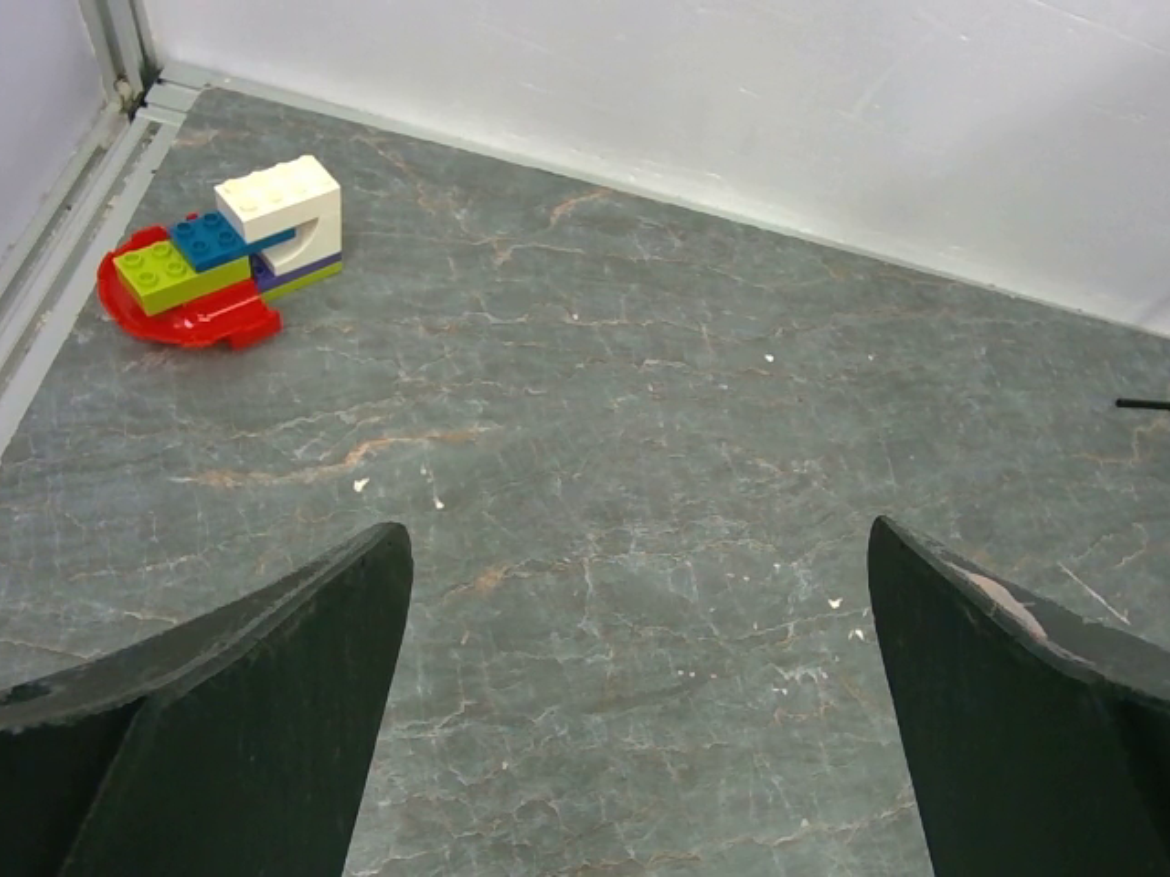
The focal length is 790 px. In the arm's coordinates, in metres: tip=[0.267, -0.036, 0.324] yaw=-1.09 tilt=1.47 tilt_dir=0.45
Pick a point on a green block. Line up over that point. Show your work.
Green block: at (163, 282)
Going straight down, the gripper lands at: (462, 805)
Offset right in the picture: about -0.206 m
Offset up in the picture: about 0.262 m
Picture right, in the arm's axes = (cos(yaw), sin(yaw)) = (cos(-1.09), sin(-1.09)) = (0.462, -0.887)
Picture up, in the arm's axes = (-sin(yaw), cos(yaw)) = (0.887, 0.462)
Move = offset right * picture right + offset up * picture up = -0.206 * (0.462, -0.887) + 0.262 * (0.887, 0.462) = (0.137, 0.304) m
Goal = tip + move = (0.267, -0.036) + (0.137, 0.304) = (0.404, 0.268) m
Distance to move = sqrt(0.137^2 + 0.304^2) = 0.333 m
Lined up before moving (within 0.02 m)? 0.333 >= 0.02, so no
